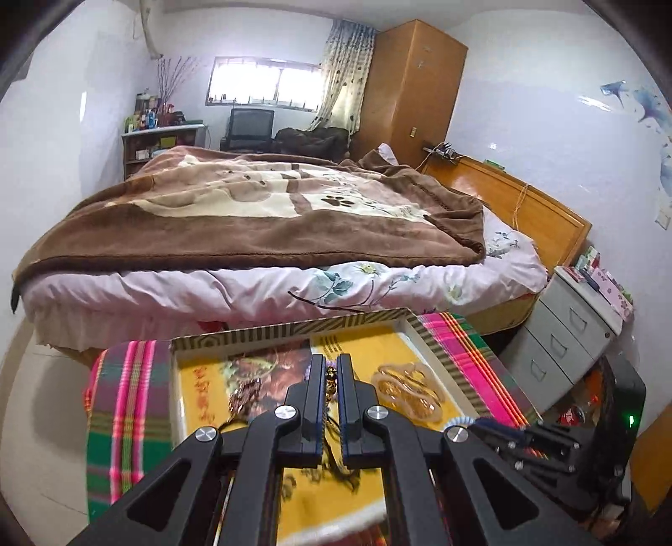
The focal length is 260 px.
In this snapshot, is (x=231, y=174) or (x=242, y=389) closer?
(x=242, y=389)

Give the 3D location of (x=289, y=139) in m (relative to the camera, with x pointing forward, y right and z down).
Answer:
(1.959, -0.388, -1.357)

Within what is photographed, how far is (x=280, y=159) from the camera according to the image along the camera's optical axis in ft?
5.04

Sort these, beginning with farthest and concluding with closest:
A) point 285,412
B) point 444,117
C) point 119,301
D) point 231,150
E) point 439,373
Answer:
point 231,150, point 444,117, point 119,301, point 439,373, point 285,412

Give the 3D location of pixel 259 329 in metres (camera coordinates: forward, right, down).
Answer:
(0.289, -0.086, 0.041)

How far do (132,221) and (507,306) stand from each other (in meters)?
1.25

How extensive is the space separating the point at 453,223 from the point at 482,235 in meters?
0.15

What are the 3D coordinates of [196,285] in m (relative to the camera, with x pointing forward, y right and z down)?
(0.446, -0.261, -0.016)

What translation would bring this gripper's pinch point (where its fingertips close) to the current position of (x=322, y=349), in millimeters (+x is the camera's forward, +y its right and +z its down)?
(193, -13, 36)

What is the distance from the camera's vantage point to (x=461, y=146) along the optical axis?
1654 millimetres

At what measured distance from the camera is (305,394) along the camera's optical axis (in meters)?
0.09

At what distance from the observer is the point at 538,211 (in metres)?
1.07

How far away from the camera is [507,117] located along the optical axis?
1.19 meters

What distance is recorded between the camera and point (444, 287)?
659 millimetres

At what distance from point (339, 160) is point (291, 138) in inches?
19.58

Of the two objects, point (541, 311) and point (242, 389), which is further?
point (541, 311)

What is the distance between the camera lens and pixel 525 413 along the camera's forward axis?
284mm

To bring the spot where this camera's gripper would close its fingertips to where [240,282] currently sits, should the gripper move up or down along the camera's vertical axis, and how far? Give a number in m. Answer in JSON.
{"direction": "up", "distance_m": 0.057}

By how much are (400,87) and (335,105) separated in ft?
2.69

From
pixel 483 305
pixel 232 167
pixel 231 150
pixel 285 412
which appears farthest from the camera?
pixel 231 150

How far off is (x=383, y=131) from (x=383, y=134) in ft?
0.09

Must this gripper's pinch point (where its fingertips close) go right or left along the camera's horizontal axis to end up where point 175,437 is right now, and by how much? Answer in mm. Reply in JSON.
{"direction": "left", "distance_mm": 138}

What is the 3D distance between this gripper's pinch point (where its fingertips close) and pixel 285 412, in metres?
0.06

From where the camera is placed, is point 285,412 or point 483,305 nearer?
point 285,412

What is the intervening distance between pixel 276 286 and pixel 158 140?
2.25 m

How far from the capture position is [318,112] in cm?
209.7

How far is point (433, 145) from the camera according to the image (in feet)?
5.94
